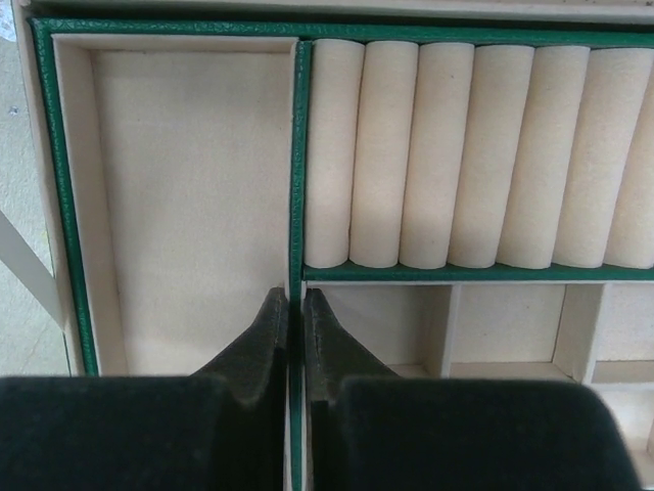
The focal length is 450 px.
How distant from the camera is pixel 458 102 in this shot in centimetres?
12.5

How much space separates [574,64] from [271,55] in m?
0.09

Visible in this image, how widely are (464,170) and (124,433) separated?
0.397ft

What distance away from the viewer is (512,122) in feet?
0.42

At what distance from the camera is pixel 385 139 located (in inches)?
4.95

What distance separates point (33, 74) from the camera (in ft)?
0.36

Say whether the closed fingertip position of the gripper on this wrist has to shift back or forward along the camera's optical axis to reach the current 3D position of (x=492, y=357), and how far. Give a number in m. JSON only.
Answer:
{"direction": "forward", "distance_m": 0.018}

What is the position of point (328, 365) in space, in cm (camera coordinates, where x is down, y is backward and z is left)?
(2.3, -8.3, 0.0)

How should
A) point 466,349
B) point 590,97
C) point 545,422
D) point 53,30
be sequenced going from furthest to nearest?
1. point 466,349
2. point 590,97
3. point 53,30
4. point 545,422

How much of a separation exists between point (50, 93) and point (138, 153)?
1.14 inches

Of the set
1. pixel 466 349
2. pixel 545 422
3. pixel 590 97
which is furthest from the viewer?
pixel 466 349

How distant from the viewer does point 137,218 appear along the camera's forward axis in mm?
139

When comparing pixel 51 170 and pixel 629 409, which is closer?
pixel 51 170

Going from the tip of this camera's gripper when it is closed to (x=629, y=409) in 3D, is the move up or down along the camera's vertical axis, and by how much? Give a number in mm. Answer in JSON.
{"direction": "down", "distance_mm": 47}

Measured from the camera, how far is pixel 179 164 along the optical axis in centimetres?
13.6

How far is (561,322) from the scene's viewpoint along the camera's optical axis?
0.544 ft

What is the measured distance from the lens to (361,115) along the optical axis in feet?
0.41

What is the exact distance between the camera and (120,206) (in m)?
0.14

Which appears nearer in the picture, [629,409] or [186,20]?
[186,20]

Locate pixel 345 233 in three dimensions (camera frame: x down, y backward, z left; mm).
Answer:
(-3, -134, -5)

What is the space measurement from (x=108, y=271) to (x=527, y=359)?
15.2 cm

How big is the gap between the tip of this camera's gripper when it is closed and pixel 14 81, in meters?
0.13

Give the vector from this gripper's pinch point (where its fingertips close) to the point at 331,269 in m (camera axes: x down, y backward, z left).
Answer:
(-0.010, 0.016, -0.012)

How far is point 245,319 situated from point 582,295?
0.12 metres

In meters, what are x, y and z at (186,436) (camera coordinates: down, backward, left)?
(0.014, -0.031, 0.010)

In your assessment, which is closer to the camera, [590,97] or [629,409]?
[590,97]
